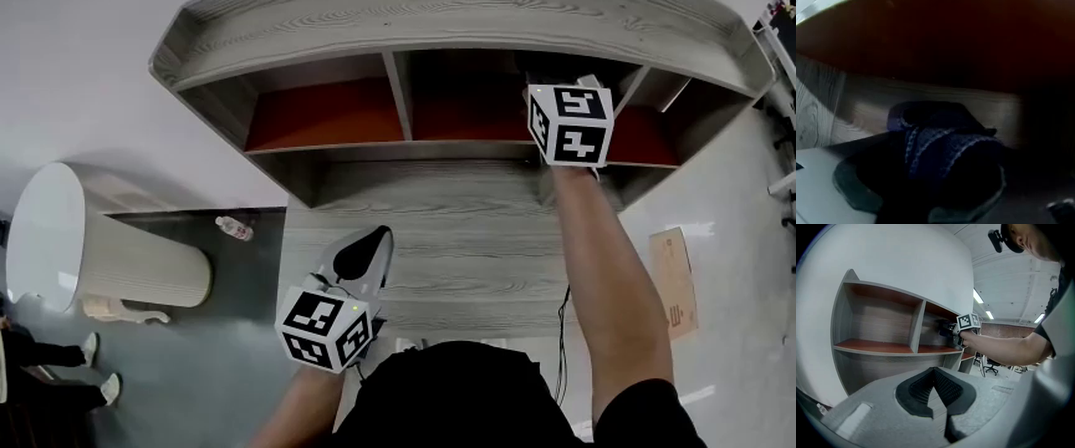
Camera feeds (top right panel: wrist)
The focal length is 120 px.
Prompt: Is the cloth located at (936, 134) farther from the camera than the spot at (1003, 130)?
(A) No
(B) Yes
Response: A

Prompt: Distance from camera to the spot at (823, 160): does it exceed 20 millimeters?
(A) Yes
(B) No
Response: A

Prompt: Which one's nearer, the spot at (999, 133) or the spot at (850, 109)?
(A) the spot at (999, 133)
(B) the spot at (850, 109)
Response: A

